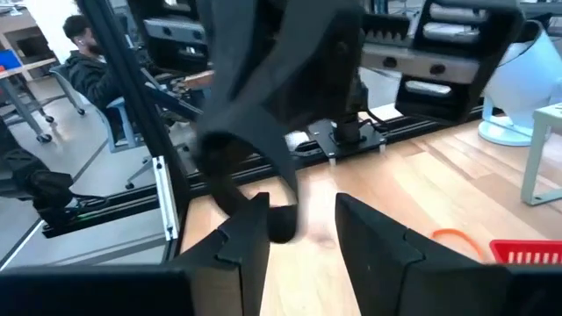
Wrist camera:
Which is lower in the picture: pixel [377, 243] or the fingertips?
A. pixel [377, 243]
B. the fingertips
A
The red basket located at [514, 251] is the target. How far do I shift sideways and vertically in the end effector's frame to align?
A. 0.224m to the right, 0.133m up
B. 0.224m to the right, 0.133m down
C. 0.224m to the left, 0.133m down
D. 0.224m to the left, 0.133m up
B
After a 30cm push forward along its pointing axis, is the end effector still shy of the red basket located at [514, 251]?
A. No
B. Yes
A
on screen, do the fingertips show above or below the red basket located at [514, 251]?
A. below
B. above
B
